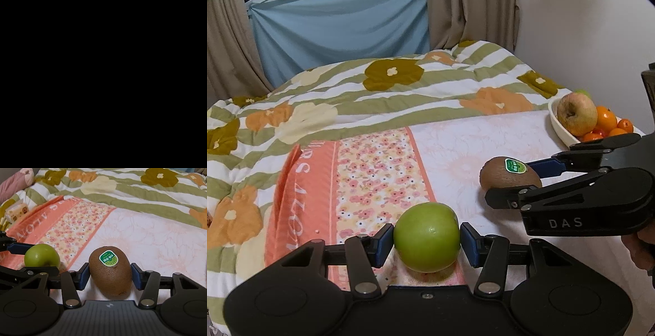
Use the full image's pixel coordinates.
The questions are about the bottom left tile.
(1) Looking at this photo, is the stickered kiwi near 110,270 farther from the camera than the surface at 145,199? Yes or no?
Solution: No.
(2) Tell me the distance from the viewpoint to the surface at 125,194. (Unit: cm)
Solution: ~64.2 centimeters.
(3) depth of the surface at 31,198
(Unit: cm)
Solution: ~72.7 centimeters.
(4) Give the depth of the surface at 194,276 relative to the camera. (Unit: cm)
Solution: ~15.5 centimeters.
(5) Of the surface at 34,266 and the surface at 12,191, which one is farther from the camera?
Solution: The surface at 12,191.
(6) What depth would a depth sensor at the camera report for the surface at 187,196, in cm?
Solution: ~53.3 centimeters.
